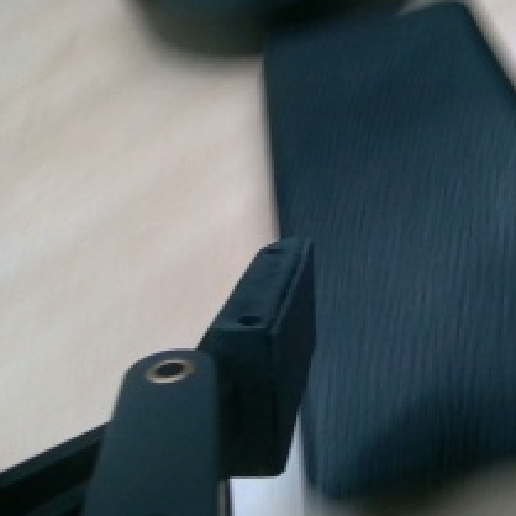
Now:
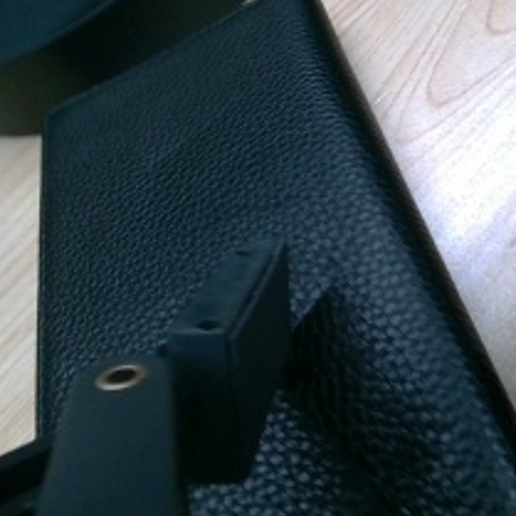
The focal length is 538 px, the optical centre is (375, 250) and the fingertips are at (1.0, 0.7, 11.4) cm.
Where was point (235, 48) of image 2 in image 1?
[415, 31]
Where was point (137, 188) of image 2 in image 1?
[333, 111]
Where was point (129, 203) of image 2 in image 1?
[329, 120]
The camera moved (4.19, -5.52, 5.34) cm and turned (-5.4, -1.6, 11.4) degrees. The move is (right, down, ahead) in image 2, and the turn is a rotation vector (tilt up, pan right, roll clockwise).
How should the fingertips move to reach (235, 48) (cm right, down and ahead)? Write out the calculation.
Match in image 1: (415, 31)
Lens distortion: small
Corrected for the turn = (415, 31) rotated by (5.4, 1.6, -11.4) degrees = (381, -36)
Parallax in x = 381 - 235 = 146 px
Pixels from centre = 381 - 375 = 6 px
Depth = (focal length * move right - pixels from centre * move ahead) / parallax = (538 * 4.19 - 6 * 5.34) / 146 = (2254.22 - 32.04) / 146 = 2222.18 / 146 = 15.2 cm
Right of the camera = (x - centre x) * depth / focal length = (235 - 375) * 15.2 / 538 = -4.0 cm
Down from the camera = (y - centre y) * depth / focal length = (48 - 250) * 15.2 / 538 = -5.7 cm
Offset = (right, down, depth) - fingertips = (-4.0, -5.7, 15.2) - (1.0, 0.7, 11.4) = (-5.0, -6.4, 3.8) cm
Is that point where the fingertips would close? no
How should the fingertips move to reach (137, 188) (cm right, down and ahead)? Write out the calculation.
Match in image 1: (333, 111)
Lens distortion: small
Corrected for the turn = (333, 111) rotated by (5.4, 1.6, -11.4) degrees = (315, 66)
Parallax in x = 315 - 137 = 178 px
Pixels from centre = 315 - 375 = -60 px
Depth = (focal length * move right - pixels from centre * move ahead) / parallax = (538 * 4.19 - (-60) * 5.34) / 178 = (2254.22 - (-320.4)) / 178 = 2574.62 / 178 = 14.5 cm
Right of the camera = (x - centre x) * depth / focal length = (137 - 375) * 14.5 / 538 = -6.4 cm
Down from the camera = (y - centre y) * depth / focal length = (188 - 250) * 14.5 / 538 = -1.7 cm
Offset = (right, down, depth) - fingertips = (-6.4, -1.7, 14.5) - (1.0, 0.7, 11.4) = (-7.4, -2.4, 3.1) cm
Is that point where the fingertips would close? no
